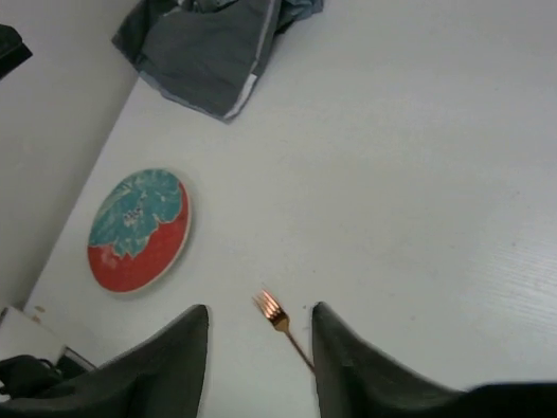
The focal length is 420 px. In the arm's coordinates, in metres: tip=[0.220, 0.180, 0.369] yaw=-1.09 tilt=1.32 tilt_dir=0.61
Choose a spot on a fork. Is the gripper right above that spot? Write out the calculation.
Fork: at (264, 301)
Where the gripper would land: (418, 394)
Offset right in the picture ~ -0.178 m
Offset up in the picture ~ 0.126 m
Picture right, in the arm's axes = (cos(yaw), sin(yaw)) = (cos(-1.09), sin(-1.09)) = (0.462, -0.887)
Picture up, in the arm's axes = (-sin(yaw), cos(yaw)) = (0.887, 0.462)
Move = offset right * picture right + offset up * picture up = -0.178 * (0.462, -0.887) + 0.126 * (0.887, 0.462) = (0.030, 0.216) m
Goal = tip + move = (0.220, 0.180) + (0.030, 0.216) = (0.250, 0.396) m
Distance to move = sqrt(0.030**2 + 0.216**2) = 0.218 m
Lined up (within 0.02 m)? 0.218 >= 0.02, so no
